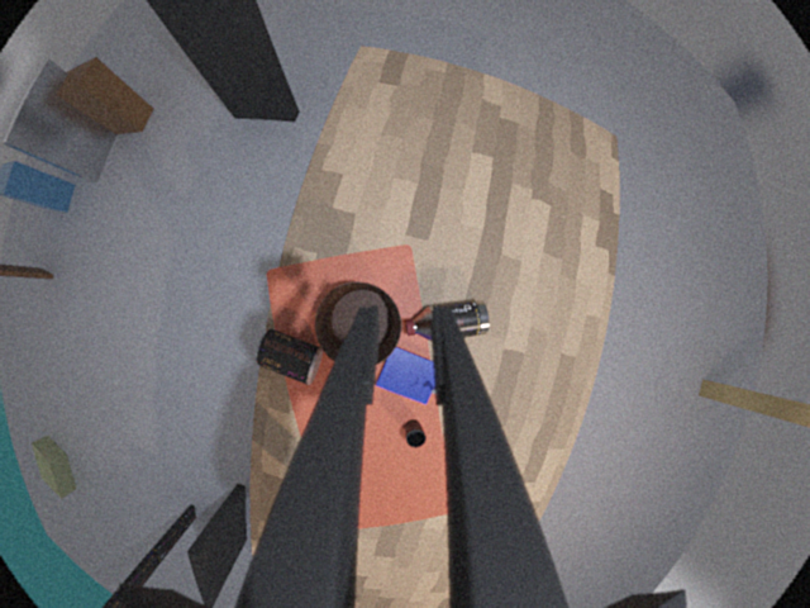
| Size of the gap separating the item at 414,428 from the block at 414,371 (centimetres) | 4.1 cm |
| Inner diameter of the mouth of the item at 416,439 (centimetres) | 3.4 cm |
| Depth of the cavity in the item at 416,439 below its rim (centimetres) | 5.6 cm |
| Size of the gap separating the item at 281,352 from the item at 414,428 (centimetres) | 19.8 cm |
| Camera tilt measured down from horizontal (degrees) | 85° |
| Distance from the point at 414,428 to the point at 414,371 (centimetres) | 10.8 cm |
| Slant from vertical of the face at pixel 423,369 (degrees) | 89° |
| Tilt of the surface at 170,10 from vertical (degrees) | 0° |
